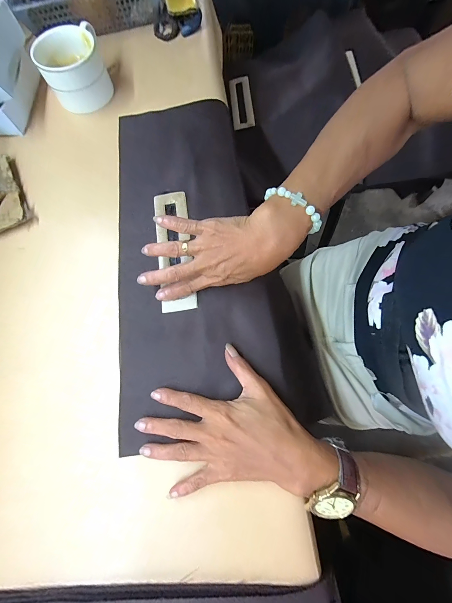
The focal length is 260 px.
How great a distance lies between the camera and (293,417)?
239 mm

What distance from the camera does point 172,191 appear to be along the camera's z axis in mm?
343

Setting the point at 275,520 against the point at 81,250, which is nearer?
the point at 275,520

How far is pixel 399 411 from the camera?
1.078 feet

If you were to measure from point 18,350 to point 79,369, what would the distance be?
73 mm

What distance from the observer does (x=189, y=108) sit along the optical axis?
376 mm

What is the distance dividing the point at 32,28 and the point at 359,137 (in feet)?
1.733

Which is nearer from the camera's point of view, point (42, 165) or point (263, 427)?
point (263, 427)

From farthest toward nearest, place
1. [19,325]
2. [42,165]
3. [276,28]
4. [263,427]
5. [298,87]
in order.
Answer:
[276,28] > [298,87] > [42,165] > [19,325] > [263,427]

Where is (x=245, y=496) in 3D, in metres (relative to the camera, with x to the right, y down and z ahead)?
(0.020, 0.206, 0.276)

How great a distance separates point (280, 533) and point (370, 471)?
0.347ft

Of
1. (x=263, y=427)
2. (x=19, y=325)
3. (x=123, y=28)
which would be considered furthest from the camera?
(x=123, y=28)

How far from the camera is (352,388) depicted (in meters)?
0.383

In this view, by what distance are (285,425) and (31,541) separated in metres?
0.263

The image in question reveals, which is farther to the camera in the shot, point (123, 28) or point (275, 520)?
point (123, 28)

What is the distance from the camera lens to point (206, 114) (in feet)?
1.224

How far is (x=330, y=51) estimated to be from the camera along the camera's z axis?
54.3cm

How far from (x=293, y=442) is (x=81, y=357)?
284 mm

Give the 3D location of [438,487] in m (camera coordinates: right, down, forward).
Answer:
(0.191, 0.167, 0.235)

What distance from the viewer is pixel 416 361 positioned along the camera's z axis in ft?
0.719

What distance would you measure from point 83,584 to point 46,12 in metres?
0.710

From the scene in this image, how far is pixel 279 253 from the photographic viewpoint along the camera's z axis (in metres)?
0.240

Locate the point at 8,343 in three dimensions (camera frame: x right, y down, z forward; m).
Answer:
(-0.267, 0.052, 0.320)
